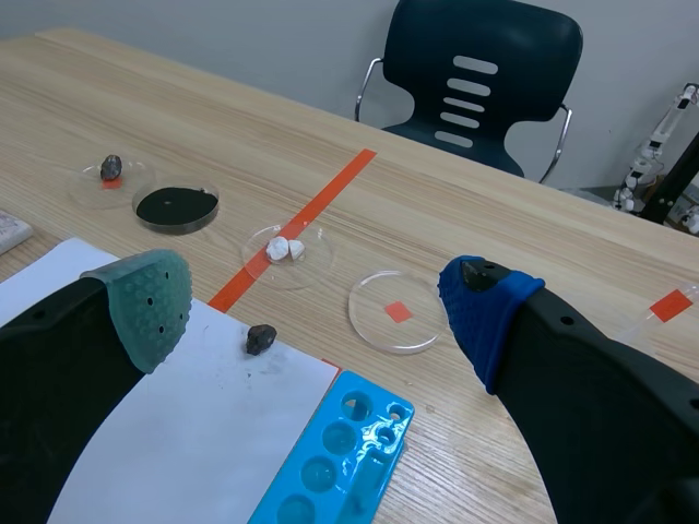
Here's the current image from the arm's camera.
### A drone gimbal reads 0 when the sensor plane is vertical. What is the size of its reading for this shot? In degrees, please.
46°

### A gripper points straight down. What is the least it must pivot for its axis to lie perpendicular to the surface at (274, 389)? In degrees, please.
2°

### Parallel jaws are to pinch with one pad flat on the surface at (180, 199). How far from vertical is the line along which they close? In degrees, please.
3°

